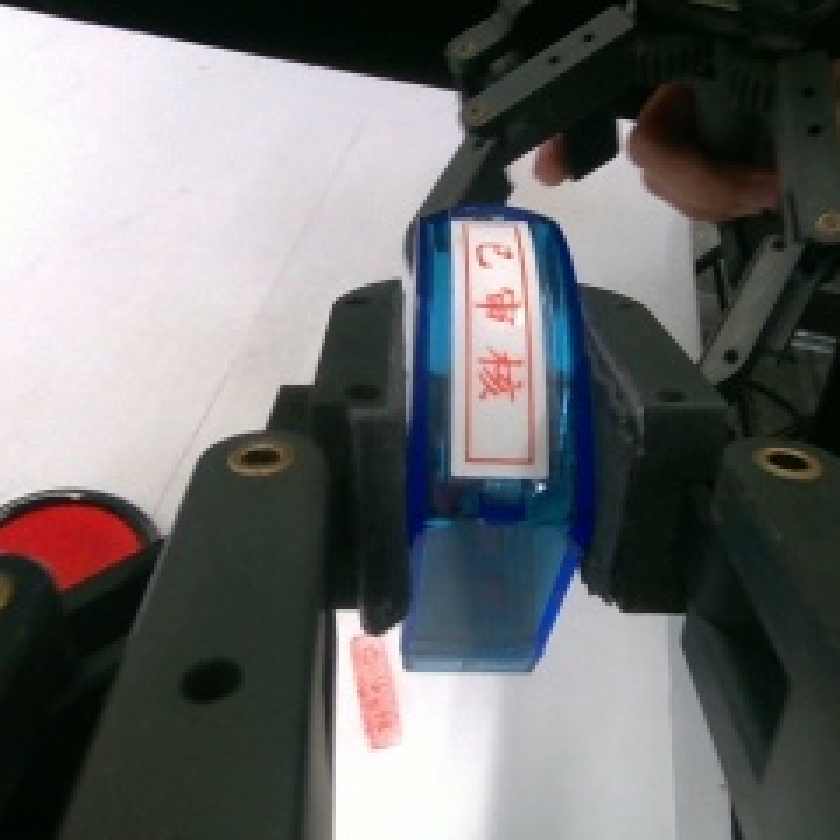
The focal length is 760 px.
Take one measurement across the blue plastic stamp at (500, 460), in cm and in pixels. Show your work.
Real size: about 7.0 cm
Endpoints: (496, 671), (506, 209)
Size in the image = sqrt((506 - 496)^2 + (671 - 209)^2) = 462 px
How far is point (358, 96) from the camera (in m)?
0.477
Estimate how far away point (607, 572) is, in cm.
9.3
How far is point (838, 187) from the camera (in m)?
0.160
